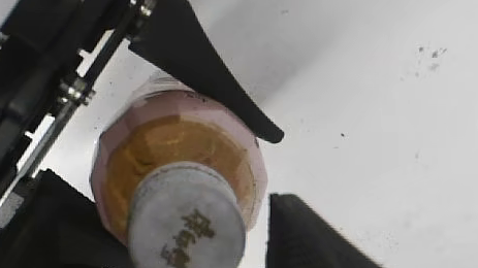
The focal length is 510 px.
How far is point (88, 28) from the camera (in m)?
0.166
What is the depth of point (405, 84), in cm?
33.3
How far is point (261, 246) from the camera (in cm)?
35.0
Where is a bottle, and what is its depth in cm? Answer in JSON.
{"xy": [180, 171], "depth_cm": 13.2}
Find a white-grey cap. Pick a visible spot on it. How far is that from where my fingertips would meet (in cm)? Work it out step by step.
Where the fingertips would meet: pixel (164, 235), depth ≈ 12.1 cm
White-grey cap: pixel (186, 228), depth ≈ 12.5 cm
Ahead = object depth − fingertip depth = 12.5 − 12.1 = 0.4 cm
Right of the fingertips ≈ 0.5 cm
Down from the fingertips ≈ -0.1 cm
Straight-line distance = √(ahead² + right² + down²) = √(0.4² + 0.5² + (-0.1)²) = 0.6 cm
